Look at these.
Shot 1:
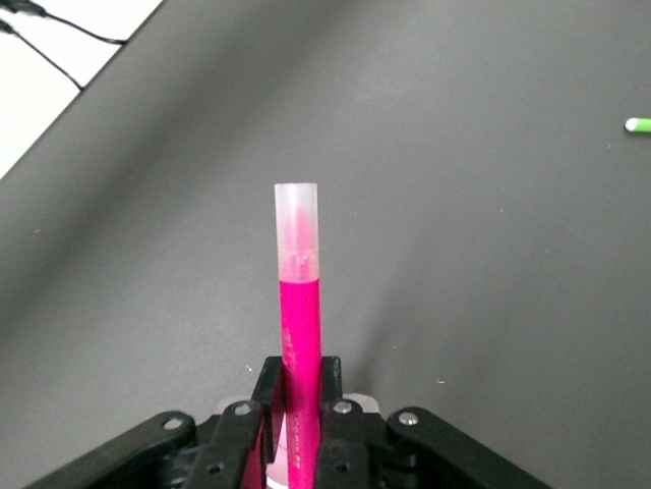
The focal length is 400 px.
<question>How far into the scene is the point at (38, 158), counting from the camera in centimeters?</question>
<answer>The camera is 47.0cm from the point at (38, 158).</answer>
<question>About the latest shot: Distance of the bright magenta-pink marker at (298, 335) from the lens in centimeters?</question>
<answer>Its depth is about 14.2cm.</answer>
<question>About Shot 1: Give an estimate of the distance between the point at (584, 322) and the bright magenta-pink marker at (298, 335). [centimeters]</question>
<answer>Around 44.2cm, point to point.</answer>
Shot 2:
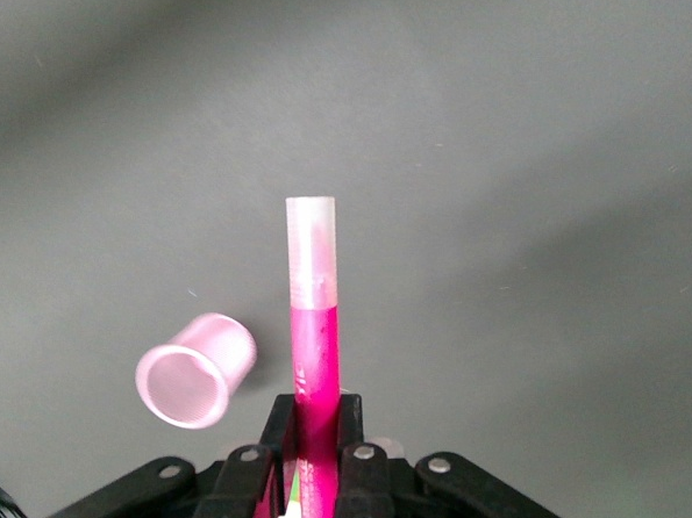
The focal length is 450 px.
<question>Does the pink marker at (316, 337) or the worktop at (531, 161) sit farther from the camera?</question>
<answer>The worktop is deeper.</answer>
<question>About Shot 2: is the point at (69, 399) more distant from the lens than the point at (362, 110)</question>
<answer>yes</answer>
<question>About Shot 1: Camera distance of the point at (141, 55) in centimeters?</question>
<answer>The point at (141, 55) sits about 50.6cm away.</answer>
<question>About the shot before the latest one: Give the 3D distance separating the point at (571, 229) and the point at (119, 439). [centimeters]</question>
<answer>About 51.9cm apart.</answer>
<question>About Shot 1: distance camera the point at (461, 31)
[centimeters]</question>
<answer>It's about 53.3cm away.</answer>
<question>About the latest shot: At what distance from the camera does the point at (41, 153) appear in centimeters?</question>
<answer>50.2cm, roughly.</answer>
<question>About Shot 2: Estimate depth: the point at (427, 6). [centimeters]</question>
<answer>Close to 41.5cm.</answer>
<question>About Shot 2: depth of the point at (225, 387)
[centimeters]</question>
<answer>Roughly 44.0cm from the viewpoint.</answer>
